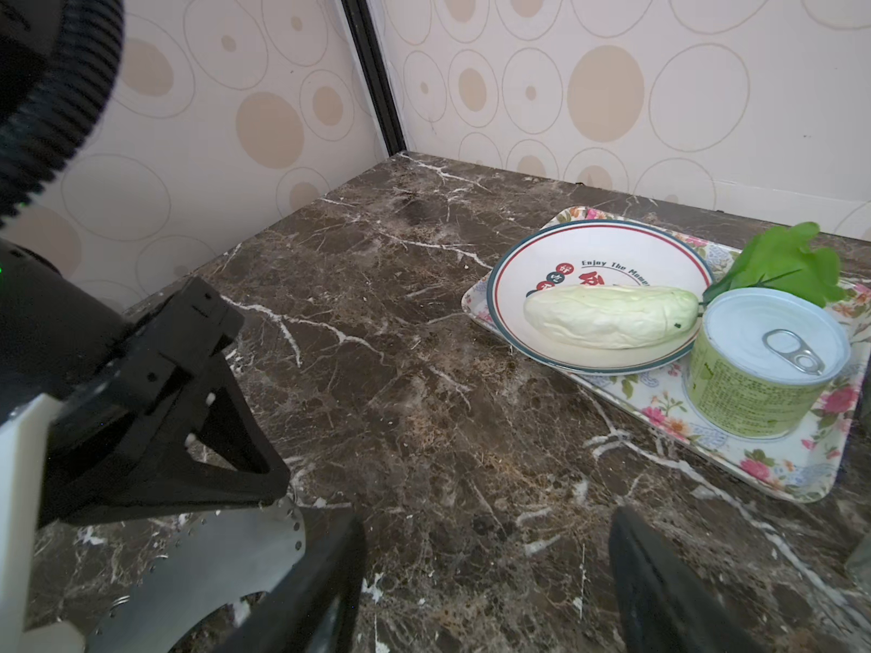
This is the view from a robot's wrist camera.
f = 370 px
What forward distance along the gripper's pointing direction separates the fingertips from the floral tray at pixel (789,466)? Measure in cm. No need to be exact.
10 centimeters
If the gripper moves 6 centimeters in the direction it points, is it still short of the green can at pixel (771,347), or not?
yes
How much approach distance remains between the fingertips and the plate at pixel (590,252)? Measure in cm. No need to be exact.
32 centimeters
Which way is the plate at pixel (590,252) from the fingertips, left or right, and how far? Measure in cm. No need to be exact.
12 centimeters right
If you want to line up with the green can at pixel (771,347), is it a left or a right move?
right
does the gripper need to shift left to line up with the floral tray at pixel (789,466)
no
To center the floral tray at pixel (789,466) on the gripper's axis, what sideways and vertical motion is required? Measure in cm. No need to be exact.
19 centimeters right and 9 centimeters down
